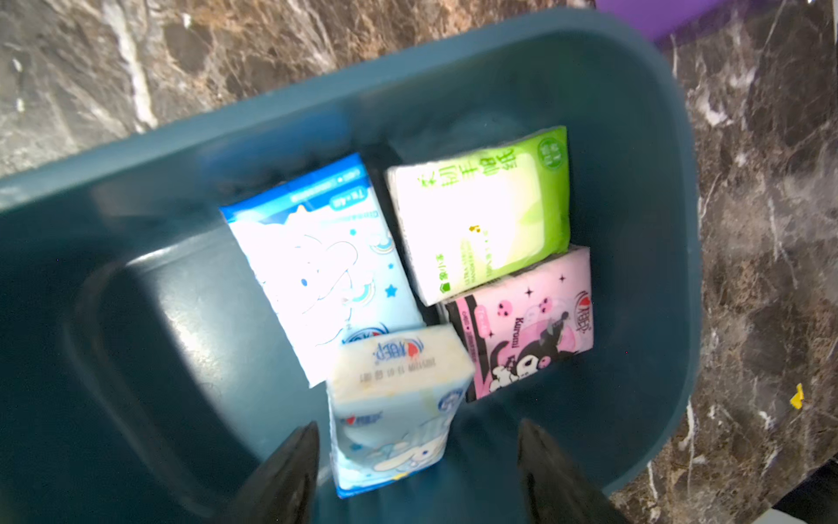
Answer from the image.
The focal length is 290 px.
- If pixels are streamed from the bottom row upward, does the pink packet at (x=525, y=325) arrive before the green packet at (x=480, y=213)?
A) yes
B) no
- A
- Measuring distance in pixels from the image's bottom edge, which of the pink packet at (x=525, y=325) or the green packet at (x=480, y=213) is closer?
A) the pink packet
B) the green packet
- A
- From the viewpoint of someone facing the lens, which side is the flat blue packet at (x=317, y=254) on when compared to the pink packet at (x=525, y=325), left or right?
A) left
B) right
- B
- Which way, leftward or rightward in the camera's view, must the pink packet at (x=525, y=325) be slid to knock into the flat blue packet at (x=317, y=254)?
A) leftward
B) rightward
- A
